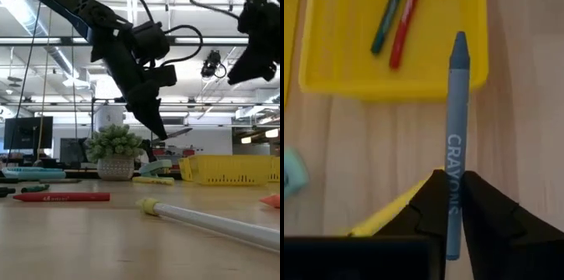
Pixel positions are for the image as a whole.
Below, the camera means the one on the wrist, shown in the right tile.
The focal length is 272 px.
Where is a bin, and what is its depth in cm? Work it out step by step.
Location: (390, 85)
Edges: (303, 44), (488, 44)
Apparent size = 488 - 303 = 185 px
Actual size ~ 11.5 cm
Distance = focal length * actual size / apparent size = 272 * 11.5 / 185 = 16.9 cm
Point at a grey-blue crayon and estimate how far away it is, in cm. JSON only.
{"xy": [456, 129], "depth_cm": 10.2}
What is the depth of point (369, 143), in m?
0.211
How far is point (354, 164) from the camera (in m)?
0.209
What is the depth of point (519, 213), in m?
0.070
